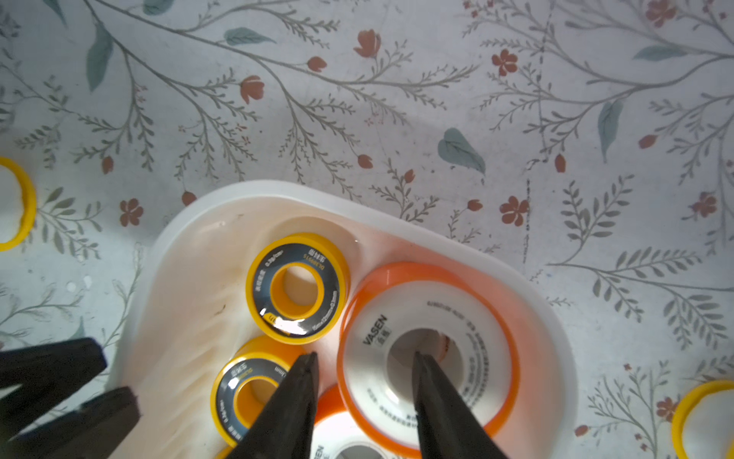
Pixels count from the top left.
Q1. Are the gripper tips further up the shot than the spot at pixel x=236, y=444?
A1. yes

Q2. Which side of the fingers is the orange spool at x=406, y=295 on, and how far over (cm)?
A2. right by 1.7

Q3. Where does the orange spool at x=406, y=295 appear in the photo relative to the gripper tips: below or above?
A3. above

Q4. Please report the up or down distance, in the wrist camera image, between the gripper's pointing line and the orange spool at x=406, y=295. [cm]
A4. up by 1.7

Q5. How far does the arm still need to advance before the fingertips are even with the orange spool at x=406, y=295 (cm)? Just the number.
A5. 1.9

